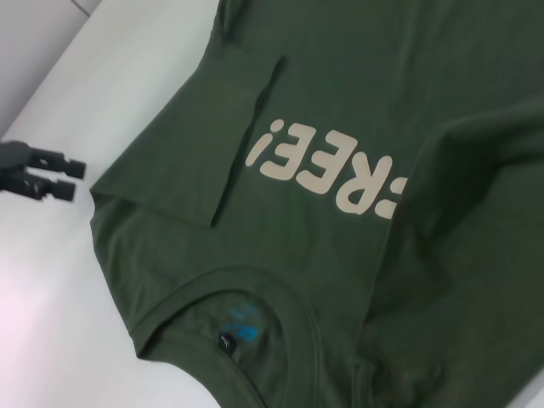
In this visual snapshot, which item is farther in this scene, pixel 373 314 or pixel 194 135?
pixel 194 135

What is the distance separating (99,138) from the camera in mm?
627

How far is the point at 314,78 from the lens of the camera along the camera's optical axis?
0.46 meters

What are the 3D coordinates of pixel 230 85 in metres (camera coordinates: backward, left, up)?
(-0.515, 0.046, 0.120)

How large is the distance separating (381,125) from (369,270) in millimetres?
118

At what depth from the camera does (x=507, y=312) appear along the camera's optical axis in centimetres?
28.6

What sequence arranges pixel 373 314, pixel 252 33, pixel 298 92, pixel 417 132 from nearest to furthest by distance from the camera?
pixel 373 314
pixel 417 132
pixel 298 92
pixel 252 33

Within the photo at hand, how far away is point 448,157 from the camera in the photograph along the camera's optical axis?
31.0 cm

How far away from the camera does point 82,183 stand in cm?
60.2

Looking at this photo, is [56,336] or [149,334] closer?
[149,334]

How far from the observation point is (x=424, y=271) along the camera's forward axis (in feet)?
1.03

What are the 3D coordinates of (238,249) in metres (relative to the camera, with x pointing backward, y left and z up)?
(-0.418, 0.031, -0.036)

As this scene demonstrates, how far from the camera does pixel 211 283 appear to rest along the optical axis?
0.42 metres

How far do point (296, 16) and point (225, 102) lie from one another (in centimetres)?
11.2

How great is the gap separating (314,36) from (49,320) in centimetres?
38.1

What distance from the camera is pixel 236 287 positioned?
0.40 metres

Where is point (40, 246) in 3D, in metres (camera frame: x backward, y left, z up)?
(-0.589, 0.268, -0.046)

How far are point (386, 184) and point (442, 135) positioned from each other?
71 millimetres

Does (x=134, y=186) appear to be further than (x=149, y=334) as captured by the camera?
Yes

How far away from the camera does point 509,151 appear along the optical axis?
31.4 centimetres

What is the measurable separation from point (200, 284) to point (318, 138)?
155mm

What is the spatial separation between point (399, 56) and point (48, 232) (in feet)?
1.40

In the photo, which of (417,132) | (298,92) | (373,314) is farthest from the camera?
(298,92)
